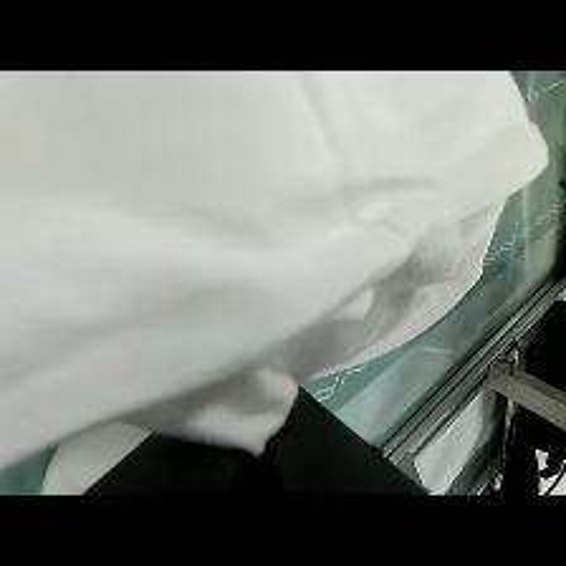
What's the depth of the spot at (541,89) in this frame, in mm? No need to be exact.
454mm.
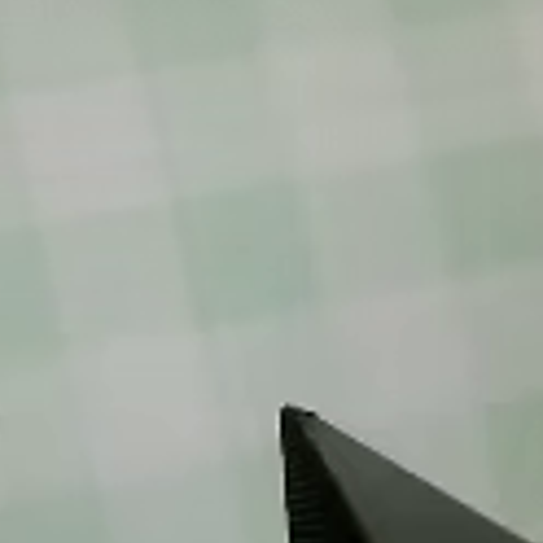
What's the depth of the spot at (50,448) in this frame, in mm? No need to be exact.
293mm.
